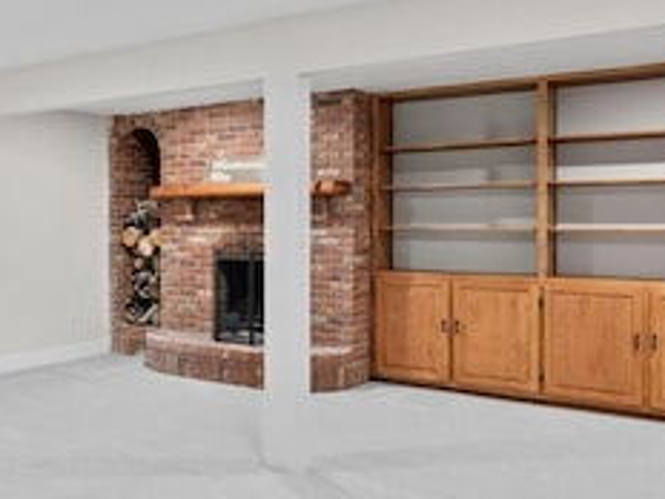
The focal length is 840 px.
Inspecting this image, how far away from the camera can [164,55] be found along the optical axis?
4.85 metres

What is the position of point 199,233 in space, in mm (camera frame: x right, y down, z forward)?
(-1257, -149, 7604)

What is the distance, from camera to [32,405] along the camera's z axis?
558 centimetres

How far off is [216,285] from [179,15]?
3.50 meters

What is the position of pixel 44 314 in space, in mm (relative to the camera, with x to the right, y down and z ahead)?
(-2617, 585, 7220)

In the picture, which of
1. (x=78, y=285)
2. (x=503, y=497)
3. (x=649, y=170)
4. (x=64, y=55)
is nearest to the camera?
(x=503, y=497)

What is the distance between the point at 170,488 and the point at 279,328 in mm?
1062

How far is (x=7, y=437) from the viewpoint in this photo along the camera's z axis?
4753mm

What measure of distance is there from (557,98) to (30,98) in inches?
148

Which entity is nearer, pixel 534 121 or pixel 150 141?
pixel 534 121

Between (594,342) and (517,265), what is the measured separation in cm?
82

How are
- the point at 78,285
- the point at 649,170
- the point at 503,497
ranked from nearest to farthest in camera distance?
the point at 503,497, the point at 649,170, the point at 78,285

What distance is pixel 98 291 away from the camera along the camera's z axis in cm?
790

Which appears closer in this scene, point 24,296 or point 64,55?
point 64,55

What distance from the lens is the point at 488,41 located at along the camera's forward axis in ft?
13.2

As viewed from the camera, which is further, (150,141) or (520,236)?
(150,141)

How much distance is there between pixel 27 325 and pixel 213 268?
1743mm

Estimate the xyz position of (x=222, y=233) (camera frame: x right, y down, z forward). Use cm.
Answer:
(-103, -15, 750)

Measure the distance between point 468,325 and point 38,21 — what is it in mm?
3893

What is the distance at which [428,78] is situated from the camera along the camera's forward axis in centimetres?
621

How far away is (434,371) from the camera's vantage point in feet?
22.1

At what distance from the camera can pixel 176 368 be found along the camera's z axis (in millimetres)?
6935

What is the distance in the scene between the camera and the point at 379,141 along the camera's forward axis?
6973 mm
